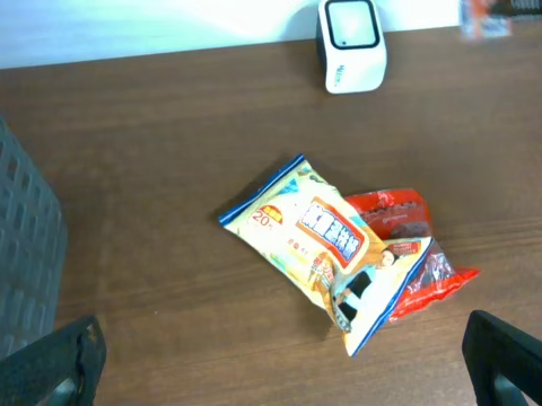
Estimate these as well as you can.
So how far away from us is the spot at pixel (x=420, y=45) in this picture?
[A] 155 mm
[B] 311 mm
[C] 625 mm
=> C
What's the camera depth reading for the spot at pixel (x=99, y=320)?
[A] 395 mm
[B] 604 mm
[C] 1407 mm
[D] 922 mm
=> A
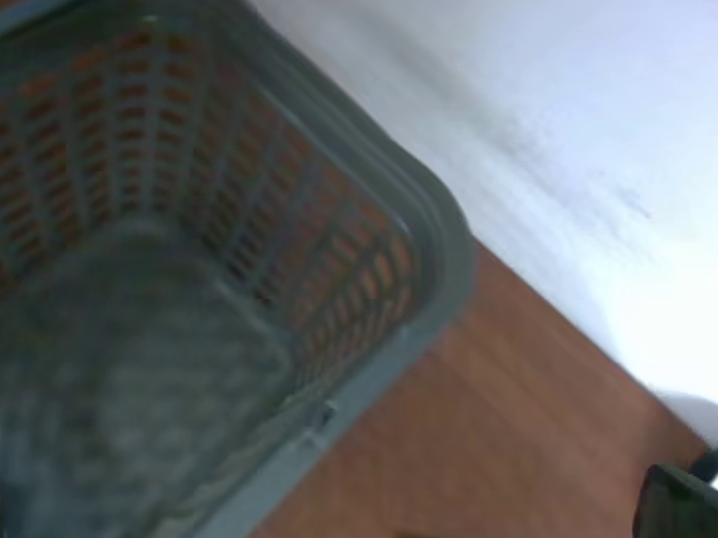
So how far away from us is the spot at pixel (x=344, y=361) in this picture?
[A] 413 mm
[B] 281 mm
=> A
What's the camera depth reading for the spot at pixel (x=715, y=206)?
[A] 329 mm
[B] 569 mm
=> B
